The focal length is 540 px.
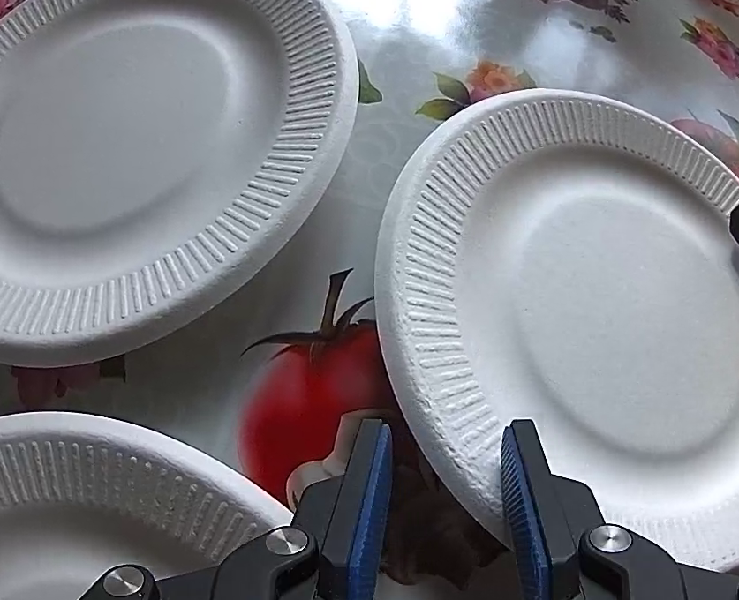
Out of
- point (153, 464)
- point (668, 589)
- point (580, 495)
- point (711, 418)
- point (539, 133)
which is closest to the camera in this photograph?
point (668, 589)

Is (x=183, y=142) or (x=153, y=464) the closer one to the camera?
(x=153, y=464)

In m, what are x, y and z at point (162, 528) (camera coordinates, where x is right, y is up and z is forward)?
(-0.053, -0.056, 0.119)

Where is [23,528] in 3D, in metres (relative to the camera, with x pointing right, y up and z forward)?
(-0.098, -0.062, 0.118)

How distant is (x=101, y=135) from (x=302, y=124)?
72mm

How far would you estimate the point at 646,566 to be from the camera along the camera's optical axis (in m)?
0.066

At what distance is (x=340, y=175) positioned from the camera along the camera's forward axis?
174mm

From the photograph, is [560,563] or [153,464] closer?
[560,563]

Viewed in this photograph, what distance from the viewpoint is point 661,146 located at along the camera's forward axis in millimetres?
186

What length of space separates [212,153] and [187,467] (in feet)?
0.311

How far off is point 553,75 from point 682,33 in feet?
0.400

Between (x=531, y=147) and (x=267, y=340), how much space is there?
107 millimetres

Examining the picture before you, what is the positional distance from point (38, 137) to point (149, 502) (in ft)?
0.431

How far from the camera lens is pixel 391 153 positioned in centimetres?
18.0

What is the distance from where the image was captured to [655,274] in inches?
6.63

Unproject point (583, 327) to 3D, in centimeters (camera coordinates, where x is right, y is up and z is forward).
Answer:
(6.5, -0.9, 15.6)

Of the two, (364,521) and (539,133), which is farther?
(539,133)

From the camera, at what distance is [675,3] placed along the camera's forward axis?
0.863ft

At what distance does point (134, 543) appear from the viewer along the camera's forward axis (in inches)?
4.75

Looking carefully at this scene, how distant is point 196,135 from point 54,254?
2.33 inches

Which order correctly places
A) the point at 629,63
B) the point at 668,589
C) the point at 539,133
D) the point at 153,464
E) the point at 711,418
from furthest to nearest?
the point at 629,63, the point at 539,133, the point at 711,418, the point at 153,464, the point at 668,589

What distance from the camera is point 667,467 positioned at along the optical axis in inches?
5.49

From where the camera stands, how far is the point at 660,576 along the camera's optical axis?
0.064 m
